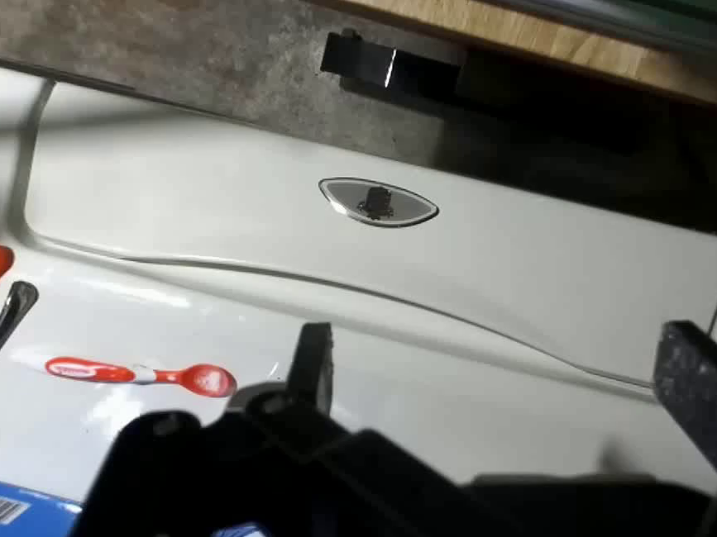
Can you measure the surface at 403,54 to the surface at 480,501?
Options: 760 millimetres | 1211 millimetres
1211 millimetres
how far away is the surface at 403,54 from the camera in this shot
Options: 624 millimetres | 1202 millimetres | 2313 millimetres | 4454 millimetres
1202 millimetres
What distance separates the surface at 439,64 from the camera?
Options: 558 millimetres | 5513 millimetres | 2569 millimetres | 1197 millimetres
1197 millimetres
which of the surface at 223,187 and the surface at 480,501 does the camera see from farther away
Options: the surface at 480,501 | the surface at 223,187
the surface at 223,187
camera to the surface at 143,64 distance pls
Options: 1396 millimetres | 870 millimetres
1396 millimetres
